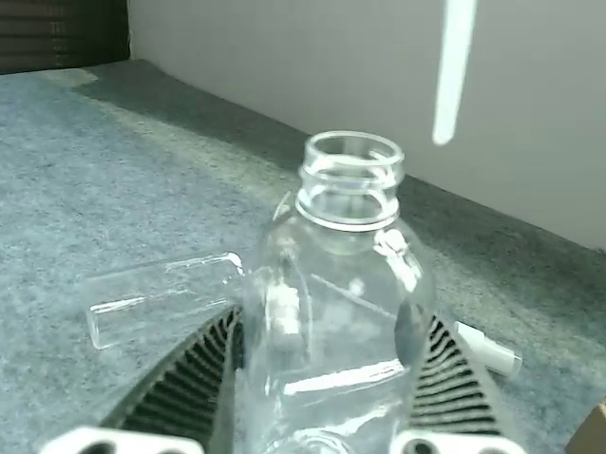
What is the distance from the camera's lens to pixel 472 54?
393mm

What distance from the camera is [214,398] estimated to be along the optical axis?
3.49 inches

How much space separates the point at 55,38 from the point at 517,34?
57.9cm

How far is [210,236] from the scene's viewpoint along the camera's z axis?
33.4 centimetres

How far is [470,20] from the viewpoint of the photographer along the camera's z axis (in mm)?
383

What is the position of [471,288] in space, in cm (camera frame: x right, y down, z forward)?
(12.9, 4.7, 32.4)

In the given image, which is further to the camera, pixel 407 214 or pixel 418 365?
pixel 407 214

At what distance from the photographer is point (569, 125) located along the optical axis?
367mm

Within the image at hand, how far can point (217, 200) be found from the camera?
0.380 m

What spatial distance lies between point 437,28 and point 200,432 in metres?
0.420

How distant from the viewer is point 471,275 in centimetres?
33.7

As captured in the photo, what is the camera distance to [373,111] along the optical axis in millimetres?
474

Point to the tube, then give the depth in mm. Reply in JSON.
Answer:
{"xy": [454, 76], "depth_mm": 409}

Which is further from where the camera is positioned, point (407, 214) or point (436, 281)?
point (407, 214)

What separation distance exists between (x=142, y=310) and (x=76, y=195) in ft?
0.487

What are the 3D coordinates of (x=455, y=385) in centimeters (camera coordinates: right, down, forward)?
(3.2, 3.3, 9.0)

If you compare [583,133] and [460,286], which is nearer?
[460,286]

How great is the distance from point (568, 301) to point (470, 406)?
0.295 m
